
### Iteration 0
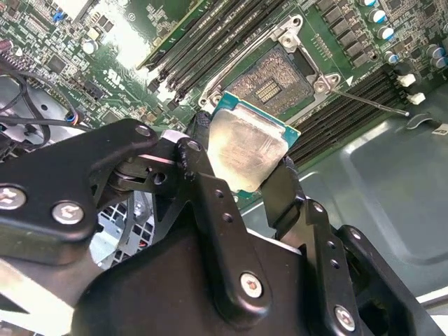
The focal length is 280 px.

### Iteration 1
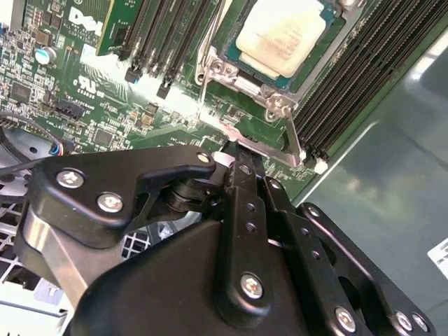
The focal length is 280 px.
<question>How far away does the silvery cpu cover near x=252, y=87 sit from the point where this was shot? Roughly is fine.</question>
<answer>7 inches.</answer>
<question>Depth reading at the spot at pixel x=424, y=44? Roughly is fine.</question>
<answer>7 inches.</answer>
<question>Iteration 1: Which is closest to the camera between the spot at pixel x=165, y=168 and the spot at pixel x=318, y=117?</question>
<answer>The spot at pixel x=165, y=168.</answer>
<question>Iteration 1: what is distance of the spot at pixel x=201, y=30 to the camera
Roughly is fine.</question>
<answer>7 inches.</answer>
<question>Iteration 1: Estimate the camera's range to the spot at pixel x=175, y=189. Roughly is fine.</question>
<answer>4 inches.</answer>
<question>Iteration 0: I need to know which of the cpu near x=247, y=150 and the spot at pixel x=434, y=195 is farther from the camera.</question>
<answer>The spot at pixel x=434, y=195.</answer>
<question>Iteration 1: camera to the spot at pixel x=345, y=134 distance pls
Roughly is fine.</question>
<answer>8 inches.</answer>
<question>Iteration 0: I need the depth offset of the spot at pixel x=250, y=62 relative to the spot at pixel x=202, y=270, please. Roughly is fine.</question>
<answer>6 inches.</answer>
